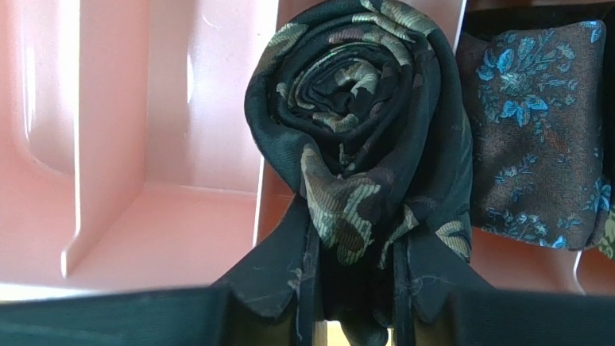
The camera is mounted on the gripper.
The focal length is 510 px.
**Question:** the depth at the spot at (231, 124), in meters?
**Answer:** 0.240 meters

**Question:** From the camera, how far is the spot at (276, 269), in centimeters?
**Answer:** 9.1 centimeters

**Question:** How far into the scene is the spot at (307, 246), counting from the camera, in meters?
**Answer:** 0.104 meters

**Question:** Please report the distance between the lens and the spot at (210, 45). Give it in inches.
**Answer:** 9.0 inches

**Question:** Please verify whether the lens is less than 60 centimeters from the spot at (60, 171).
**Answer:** Yes

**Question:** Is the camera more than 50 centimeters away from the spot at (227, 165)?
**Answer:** No

